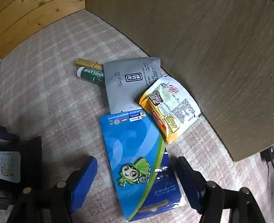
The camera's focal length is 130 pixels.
Would you say pixel <217, 168> is behind the green tube at <91, 75>, depth-wise, from the camera's view?
No
checking depth order, pixel <211, 128> or the blue card packet at <135, 160> nearer the camera?
blue card packet at <135, 160>
Work out how far the yellow-white snack sachet at <169, 107> is from the tall brown board at <210, 46>. Measure in inches. Digits only.
3.0
Checking: how far is the grey pouch at <129, 83> from my camera right now (inches)? Digits only.
5.4
what is distance of pixel <59, 71> to the camera
Measure in inches. Digits only.
6.8
Let me know the depth of the yellow-white snack sachet at <169, 107>. Measure in inches. Digits only.
5.1
Which is further off, pixel <39, 69> or pixel <230, 73>?
pixel <39, 69>
Who's farther from the camera here, pixel <32, 92> or the tall brown board at <210, 46>?
pixel <32, 92>
